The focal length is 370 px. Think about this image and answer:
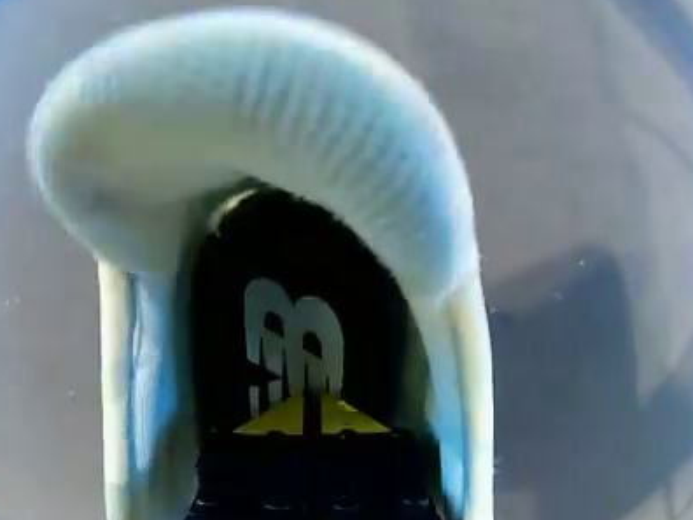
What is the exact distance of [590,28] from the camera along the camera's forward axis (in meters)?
0.151

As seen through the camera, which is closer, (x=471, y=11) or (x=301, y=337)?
(x=301, y=337)

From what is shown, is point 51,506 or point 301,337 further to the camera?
point 51,506

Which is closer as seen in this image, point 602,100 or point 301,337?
point 301,337

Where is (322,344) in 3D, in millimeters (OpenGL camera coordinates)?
(-7, -25, -108)

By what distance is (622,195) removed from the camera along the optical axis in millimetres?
146

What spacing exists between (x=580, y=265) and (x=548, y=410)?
0.219 feet

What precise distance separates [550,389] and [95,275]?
211 millimetres

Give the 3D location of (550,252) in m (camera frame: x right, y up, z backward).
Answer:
(0.089, 0.003, -0.144)

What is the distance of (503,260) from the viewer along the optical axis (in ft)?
0.470

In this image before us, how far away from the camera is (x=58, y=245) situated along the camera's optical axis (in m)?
0.139

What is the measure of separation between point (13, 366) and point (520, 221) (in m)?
0.266

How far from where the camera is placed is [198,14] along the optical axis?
0.145 metres

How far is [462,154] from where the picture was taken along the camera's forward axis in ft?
0.475

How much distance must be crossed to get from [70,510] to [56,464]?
0.033 meters

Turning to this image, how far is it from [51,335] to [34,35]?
0.196 meters

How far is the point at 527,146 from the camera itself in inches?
5.74

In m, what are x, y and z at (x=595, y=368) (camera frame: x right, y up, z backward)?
(0.120, -0.052, -0.142)

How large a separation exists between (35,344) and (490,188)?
230 millimetres

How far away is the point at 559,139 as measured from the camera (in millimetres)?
147

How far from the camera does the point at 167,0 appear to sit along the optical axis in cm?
14.5
